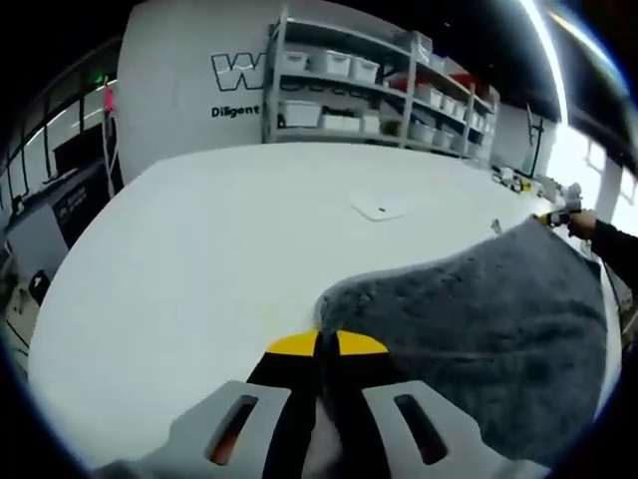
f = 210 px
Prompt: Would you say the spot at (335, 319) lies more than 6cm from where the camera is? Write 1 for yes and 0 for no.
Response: 1

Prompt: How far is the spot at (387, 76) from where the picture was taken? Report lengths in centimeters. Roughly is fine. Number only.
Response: 220

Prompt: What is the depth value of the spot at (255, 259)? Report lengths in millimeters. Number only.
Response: 176

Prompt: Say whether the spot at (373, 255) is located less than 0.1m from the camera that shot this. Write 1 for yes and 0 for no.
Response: 0

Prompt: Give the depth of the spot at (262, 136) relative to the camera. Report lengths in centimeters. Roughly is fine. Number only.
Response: 213

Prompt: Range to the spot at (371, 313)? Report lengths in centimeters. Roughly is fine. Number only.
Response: 13

